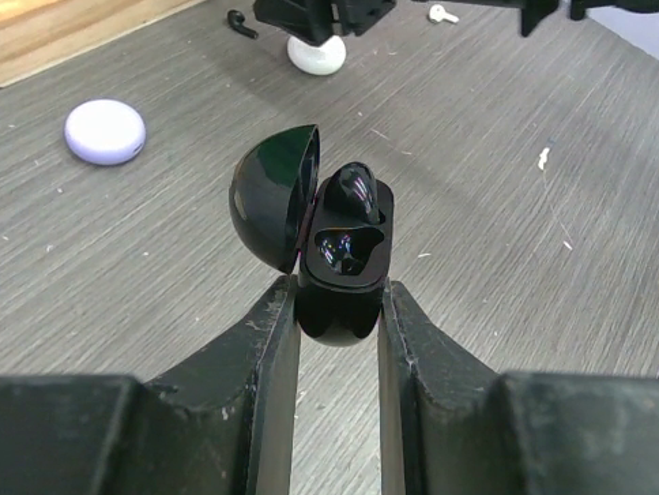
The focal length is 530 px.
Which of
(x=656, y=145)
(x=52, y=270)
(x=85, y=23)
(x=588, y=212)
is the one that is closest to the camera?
(x=52, y=270)

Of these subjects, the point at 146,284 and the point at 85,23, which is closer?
the point at 146,284

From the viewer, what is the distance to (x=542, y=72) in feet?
1.739

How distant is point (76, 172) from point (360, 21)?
20.5cm

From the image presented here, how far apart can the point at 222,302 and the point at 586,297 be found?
0.258 m

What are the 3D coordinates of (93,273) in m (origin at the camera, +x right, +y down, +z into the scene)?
(-0.136, 0.015, 0.310)

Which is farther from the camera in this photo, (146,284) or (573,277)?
(573,277)

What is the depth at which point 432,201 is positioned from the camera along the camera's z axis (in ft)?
1.312

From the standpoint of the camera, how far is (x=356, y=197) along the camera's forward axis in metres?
0.129

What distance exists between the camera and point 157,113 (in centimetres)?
38.5

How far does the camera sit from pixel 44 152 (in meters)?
0.346

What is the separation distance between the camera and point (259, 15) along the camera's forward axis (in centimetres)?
38.2

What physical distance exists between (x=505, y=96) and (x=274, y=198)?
442mm

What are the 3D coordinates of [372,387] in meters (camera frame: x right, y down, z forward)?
(0.025, 0.081, 0.311)

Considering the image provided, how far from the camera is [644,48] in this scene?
2.102 feet

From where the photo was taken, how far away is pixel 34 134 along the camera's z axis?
1.151 ft

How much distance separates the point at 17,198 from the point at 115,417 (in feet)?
1.108

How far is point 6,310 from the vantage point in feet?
0.943

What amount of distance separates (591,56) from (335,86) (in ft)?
1.053

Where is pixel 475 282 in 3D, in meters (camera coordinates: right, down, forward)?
(0.101, 0.024, 0.368)

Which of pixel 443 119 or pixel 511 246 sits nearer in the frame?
pixel 511 246

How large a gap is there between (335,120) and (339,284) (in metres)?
0.328

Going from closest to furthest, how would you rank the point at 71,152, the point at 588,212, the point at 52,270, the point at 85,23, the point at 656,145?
the point at 52,270 → the point at 71,152 → the point at 85,23 → the point at 588,212 → the point at 656,145
